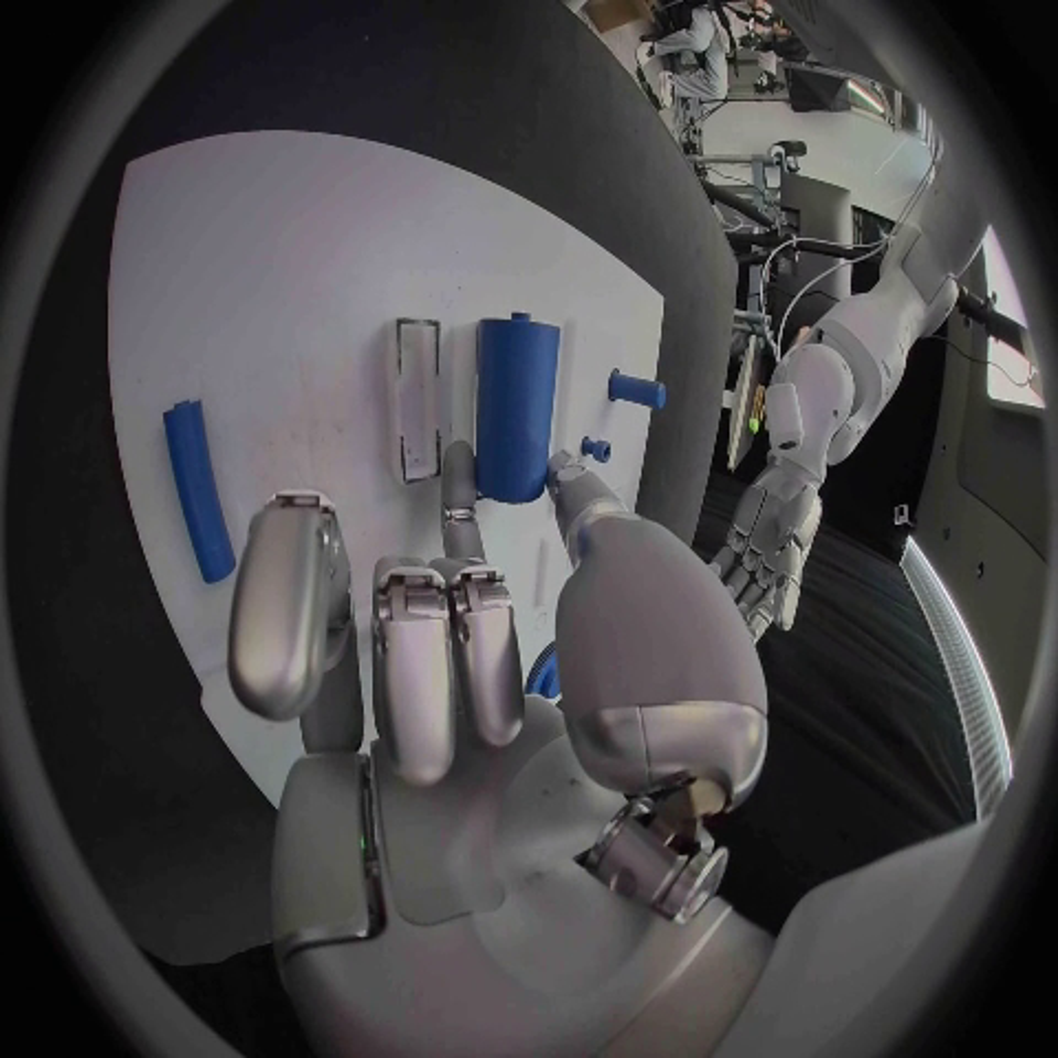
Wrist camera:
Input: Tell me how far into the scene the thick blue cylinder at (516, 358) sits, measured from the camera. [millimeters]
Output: The distance from the camera to the thick blue cylinder at (516, 358) is 106 mm.
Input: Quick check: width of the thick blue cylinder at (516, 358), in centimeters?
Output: From the image, the width of the thick blue cylinder at (516, 358) is estimated at 3.1 cm.
